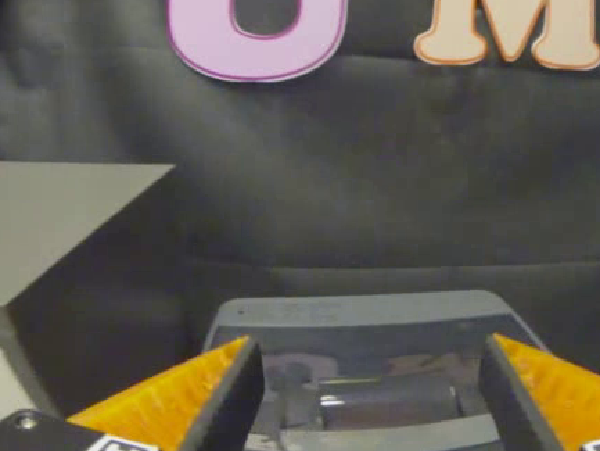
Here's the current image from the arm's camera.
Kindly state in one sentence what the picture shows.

The picture shows a gripper with orange-lined fingers facing a grey container in front of a dark hanging sheet decorated with large letters.

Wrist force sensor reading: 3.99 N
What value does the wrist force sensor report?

The wrist force sensor reports 3.99 N.

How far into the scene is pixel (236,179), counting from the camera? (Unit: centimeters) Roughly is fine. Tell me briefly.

Roughly 64 cm from the viewpoint.

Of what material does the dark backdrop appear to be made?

It appears to be made of cloth or a similar flexible sheet material.

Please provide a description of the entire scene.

A dark sheet hangs across the background, with the lower parts of a purple letter and a peach-coloured letter visible at the top. Below it is a grey container with a dark, glossy interior, flanked by two gripper fingers with orange inner surfaces. A pale, flat-topped object with a sharp corner stands at the left.

